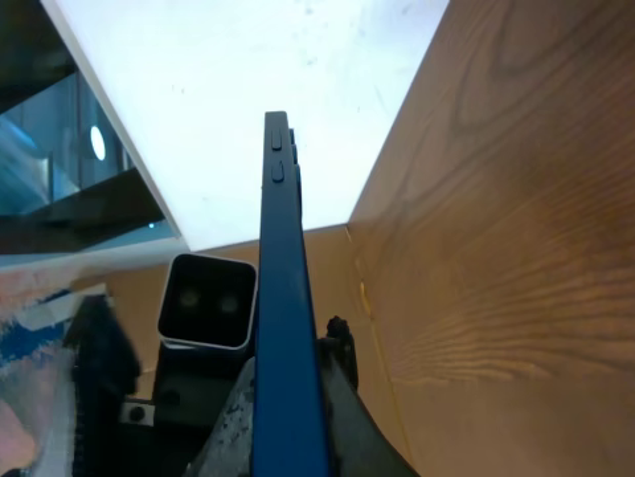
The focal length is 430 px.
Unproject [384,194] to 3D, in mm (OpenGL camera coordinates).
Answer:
(105, 71, -698)

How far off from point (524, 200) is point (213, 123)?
1.156ft

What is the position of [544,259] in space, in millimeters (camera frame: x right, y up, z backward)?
(184, -17, -365)

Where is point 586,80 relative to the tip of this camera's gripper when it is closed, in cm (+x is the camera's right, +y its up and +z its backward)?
(18.3, 13.8, -19.8)

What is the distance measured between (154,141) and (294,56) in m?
0.219

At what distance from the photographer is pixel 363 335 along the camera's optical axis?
2.929ft

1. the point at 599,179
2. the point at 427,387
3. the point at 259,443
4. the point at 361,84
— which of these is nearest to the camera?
the point at 259,443

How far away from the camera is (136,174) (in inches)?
27.93

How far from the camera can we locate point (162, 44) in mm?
390

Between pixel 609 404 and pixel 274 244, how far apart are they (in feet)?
1.133

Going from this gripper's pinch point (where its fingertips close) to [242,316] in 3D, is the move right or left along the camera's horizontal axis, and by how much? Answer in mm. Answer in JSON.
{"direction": "left", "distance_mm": 26}

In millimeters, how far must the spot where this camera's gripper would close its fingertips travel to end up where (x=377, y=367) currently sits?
825

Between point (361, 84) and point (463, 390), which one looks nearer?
point (361, 84)

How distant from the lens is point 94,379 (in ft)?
0.472

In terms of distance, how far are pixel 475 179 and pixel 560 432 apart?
0.238 meters

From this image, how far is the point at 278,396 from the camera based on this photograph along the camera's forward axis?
64 mm

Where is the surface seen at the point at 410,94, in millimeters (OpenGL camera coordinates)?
(114, 177, -537)

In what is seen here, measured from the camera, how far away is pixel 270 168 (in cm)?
11.6

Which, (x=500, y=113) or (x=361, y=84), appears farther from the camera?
(x=361, y=84)

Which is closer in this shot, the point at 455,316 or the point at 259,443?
the point at 259,443

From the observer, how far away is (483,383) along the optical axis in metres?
0.503

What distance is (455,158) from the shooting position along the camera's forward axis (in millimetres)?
469

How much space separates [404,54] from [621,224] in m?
0.284

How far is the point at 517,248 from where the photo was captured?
397 mm

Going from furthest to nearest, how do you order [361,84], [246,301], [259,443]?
1. [361,84]
2. [246,301]
3. [259,443]

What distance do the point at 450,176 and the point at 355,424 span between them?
456mm

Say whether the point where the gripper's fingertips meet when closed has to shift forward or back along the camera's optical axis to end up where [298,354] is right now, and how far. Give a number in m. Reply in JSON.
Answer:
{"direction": "back", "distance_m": 0.024}
